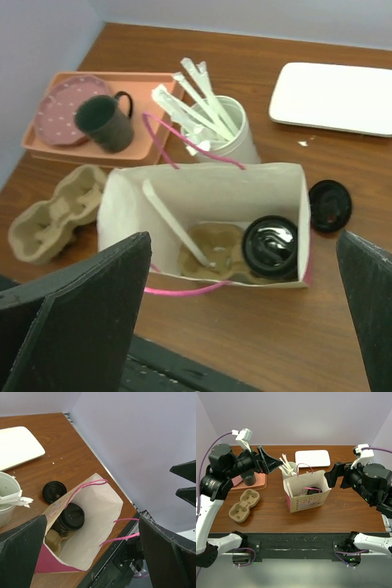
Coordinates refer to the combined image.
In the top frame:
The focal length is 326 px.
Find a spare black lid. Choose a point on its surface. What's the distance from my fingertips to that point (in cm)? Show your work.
Where the fingertips would meet: pixel (242, 237), depth: about 14.9 cm
Spare black lid: pixel (330, 205), depth: about 56.3 cm
Ahead = object depth - fingertip depth = 56.3 - 14.9 = 41.4 cm
Right of the fingertips: about 14.8 cm
Down from the fingertips: about -0.7 cm
Straight-line distance = sqrt(ahead^2 + right^2 + down^2) = sqrt(41.4^2 + 14.8^2 + (-0.7)^2) = 44.0 cm
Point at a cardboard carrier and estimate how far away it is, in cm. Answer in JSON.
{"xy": [210, 248], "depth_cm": 57.4}
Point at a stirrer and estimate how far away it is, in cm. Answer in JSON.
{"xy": [169, 219], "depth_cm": 46.2}
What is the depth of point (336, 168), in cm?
60.9
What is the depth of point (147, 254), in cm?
14.4
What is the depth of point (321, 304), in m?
0.524
